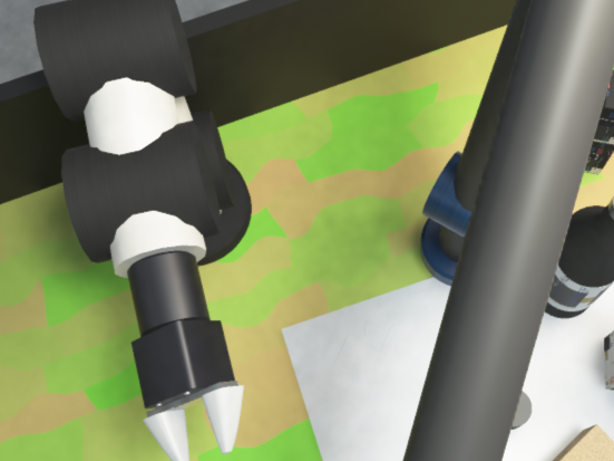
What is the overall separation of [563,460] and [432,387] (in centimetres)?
45.6

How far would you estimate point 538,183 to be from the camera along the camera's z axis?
1.625 ft

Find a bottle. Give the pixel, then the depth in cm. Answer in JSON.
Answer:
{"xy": [595, 252], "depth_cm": 82.2}

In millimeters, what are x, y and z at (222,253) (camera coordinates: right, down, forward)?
(-101, 28, 1065)

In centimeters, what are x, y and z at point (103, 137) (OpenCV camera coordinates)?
(-18.1, -8.2, 79.9)

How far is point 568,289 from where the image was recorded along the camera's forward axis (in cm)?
91.1

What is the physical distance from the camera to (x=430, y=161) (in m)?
1.099

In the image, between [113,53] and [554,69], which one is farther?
[113,53]

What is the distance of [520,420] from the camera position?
3.143 ft

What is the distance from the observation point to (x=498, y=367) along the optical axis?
50.5cm

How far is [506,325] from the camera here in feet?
1.647

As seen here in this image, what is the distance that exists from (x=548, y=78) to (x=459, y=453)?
0.729 feet

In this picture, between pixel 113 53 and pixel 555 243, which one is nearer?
pixel 555 243

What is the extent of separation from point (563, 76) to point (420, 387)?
1.925 feet

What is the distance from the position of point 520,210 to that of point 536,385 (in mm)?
557

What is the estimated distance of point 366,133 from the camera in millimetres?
1118

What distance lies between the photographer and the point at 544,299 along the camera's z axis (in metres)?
0.512
